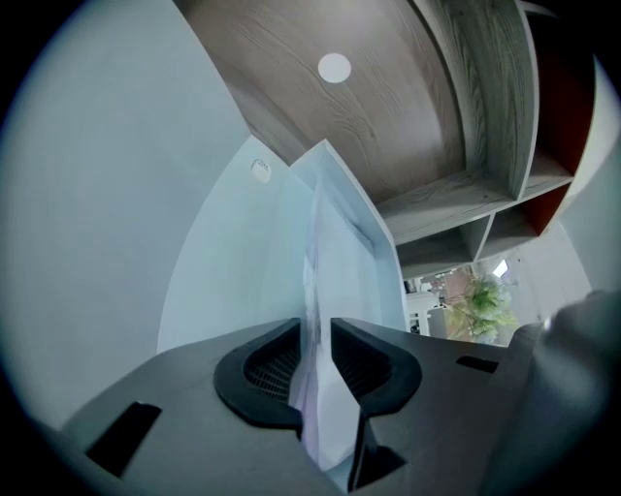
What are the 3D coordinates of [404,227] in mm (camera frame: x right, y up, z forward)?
(194, 47, 291)

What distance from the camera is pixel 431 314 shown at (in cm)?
179.9

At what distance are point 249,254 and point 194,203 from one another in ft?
0.16

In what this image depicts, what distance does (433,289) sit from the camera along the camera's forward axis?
81.86 inches

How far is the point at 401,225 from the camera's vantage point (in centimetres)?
29.7

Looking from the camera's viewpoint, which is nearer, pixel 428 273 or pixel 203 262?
pixel 203 262

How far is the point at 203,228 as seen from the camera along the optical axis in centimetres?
7.8

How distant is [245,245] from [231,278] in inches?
1.00

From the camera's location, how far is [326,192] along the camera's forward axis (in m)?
0.17

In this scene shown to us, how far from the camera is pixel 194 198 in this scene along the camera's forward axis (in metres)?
0.07

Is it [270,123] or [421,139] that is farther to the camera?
[421,139]

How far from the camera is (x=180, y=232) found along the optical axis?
0.07 metres

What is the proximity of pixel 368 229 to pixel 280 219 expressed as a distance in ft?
0.49

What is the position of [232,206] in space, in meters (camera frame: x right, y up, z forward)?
(-0.060, 0.031, 0.097)

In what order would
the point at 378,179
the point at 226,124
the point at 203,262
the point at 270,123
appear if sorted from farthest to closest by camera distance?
the point at 378,179 → the point at 270,123 → the point at 226,124 → the point at 203,262

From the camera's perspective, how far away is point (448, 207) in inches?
9.17

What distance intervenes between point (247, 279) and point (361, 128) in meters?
0.30

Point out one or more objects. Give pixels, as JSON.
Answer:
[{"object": "thin white sheet", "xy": [335, 262]}]
